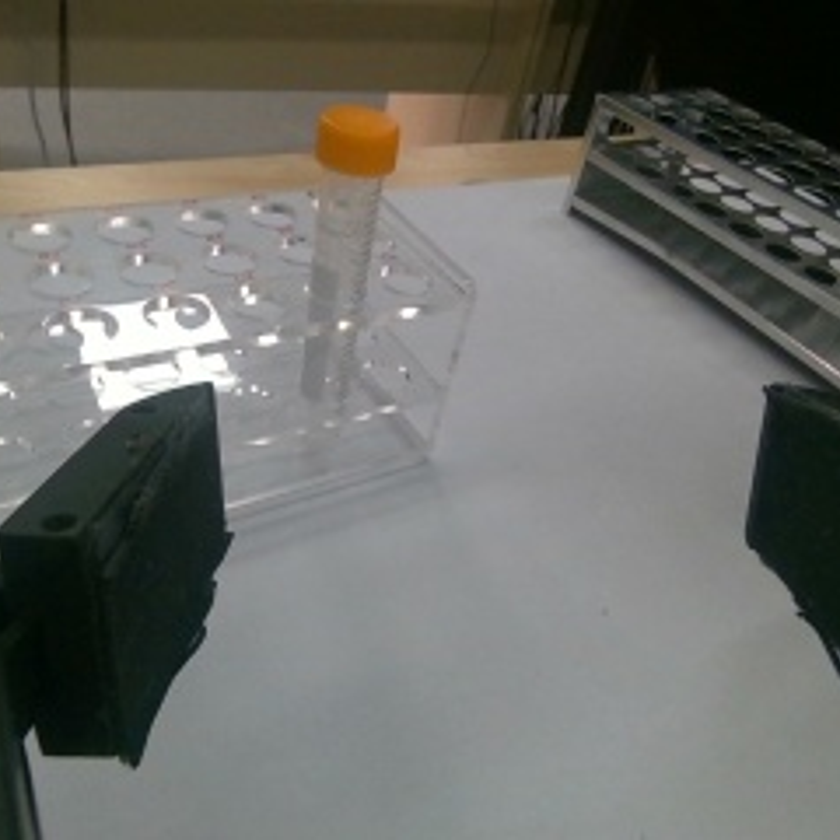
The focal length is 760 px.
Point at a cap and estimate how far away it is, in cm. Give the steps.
Pixel: (355, 131)
Endpoints: (316, 141), (397, 141)
Size in the image = 397 − 316 = 81 px
Real size ≈ 2.0 cm
Distance from the camera = focal length × real size / size in the image = 760 × 2.0 / 81 = 18.8 cm
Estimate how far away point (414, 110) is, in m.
2.234
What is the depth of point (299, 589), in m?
0.228
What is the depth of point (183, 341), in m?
0.197
